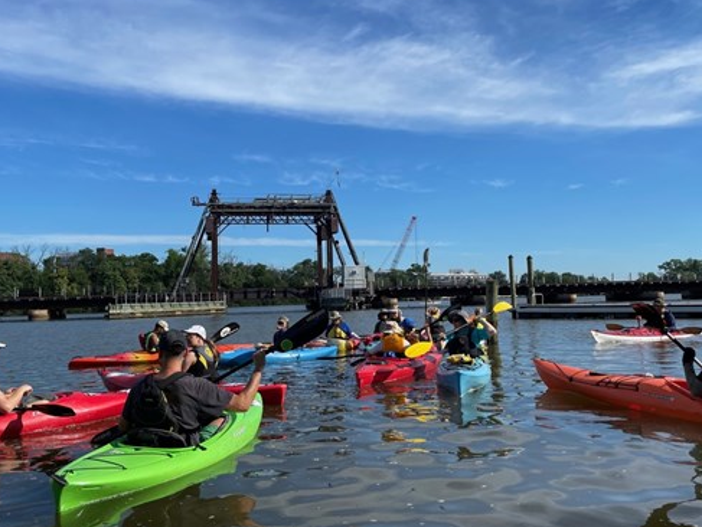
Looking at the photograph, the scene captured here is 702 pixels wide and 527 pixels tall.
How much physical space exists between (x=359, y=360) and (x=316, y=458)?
8697 mm

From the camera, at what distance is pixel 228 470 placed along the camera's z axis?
25.6 ft

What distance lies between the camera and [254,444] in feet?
30.2

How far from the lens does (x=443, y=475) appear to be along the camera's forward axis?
744 centimetres

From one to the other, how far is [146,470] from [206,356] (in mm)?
4442

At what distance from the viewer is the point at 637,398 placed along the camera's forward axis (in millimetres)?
10818

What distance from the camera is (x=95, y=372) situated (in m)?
19.8

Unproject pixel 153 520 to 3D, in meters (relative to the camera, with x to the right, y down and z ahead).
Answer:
(-1.66, 2.16, 6.14)

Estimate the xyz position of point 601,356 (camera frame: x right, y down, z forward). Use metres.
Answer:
(7.00, 2.59, 20.41)

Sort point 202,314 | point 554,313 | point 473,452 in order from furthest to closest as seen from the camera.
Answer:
point 202,314, point 554,313, point 473,452

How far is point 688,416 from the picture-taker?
987 cm

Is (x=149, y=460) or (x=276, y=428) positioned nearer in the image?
(x=149, y=460)

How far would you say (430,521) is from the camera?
19.7ft

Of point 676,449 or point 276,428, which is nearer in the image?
point 676,449

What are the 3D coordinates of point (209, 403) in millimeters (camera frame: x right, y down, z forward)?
(-1419, 1410, 7298)

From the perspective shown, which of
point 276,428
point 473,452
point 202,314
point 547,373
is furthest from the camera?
point 202,314

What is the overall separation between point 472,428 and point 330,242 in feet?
217

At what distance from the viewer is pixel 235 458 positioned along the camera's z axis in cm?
832

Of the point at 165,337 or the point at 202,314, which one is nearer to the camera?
the point at 165,337

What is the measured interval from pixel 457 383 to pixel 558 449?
443 cm

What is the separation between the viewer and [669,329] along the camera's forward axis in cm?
2101

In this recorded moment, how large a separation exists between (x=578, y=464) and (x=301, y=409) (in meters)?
5.28

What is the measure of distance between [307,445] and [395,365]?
6131 millimetres
